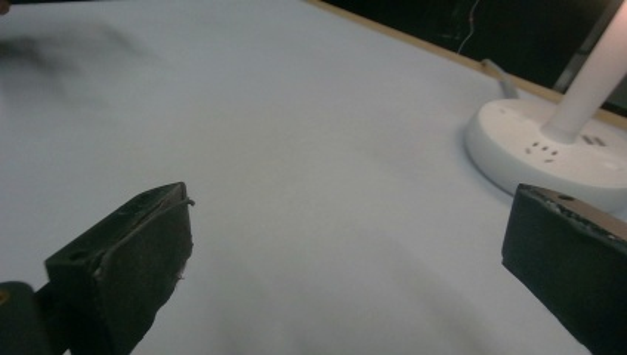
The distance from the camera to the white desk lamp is 22.8 centimetres.
